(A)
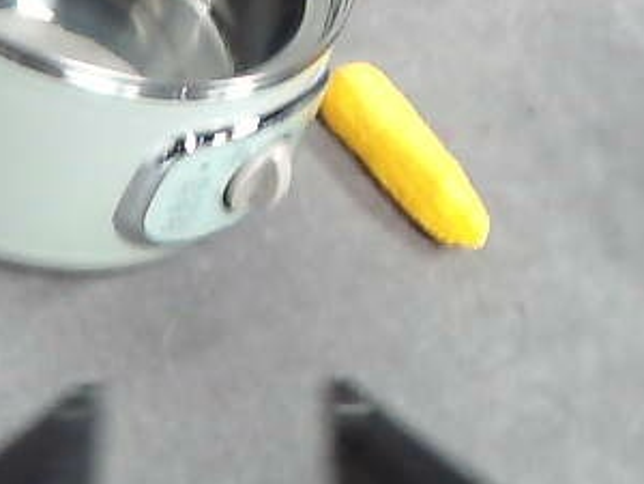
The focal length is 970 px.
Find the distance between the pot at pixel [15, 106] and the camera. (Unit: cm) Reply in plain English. About 34.8 centimetres.
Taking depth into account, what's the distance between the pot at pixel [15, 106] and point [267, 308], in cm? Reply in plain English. I'd say 19.2 centimetres.
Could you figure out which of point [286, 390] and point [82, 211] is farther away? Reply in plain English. I'd go with point [286, 390].
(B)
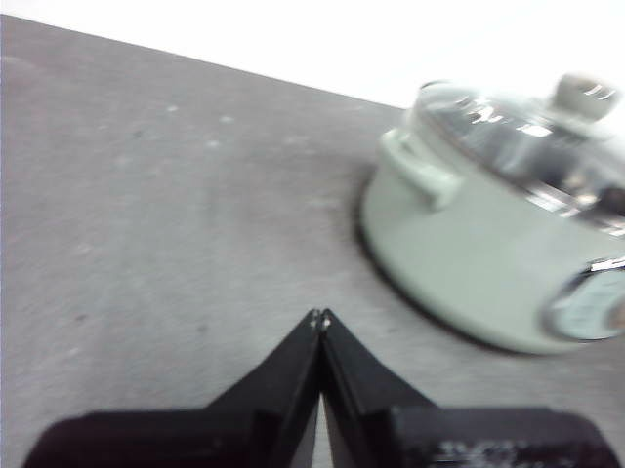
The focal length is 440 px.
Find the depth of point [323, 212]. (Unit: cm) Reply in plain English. 45.9 centimetres, roughly.
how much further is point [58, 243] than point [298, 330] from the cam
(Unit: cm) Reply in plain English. Roughly 20.4 centimetres farther from the camera.
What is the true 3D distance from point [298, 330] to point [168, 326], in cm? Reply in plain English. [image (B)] Straight line: 20.4 centimetres.
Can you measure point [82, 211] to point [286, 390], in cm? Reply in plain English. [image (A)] ~14.2 centimetres
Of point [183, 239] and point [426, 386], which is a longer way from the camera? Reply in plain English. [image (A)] Point [426, 386] is farther.
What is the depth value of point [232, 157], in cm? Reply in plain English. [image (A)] It's about 39.9 centimetres away.
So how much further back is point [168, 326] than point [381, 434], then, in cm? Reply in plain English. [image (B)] Approximately 23.2 centimetres.
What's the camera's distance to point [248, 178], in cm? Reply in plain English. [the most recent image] Roughly 46.9 centimetres from the viewpoint.
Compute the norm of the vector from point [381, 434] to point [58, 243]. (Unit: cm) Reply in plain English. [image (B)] Around 32.5 centimetres.
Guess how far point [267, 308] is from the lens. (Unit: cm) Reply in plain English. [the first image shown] Close to 49.9 centimetres.
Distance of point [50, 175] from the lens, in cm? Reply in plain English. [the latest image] The camera is 37.6 centimetres from point [50, 175].
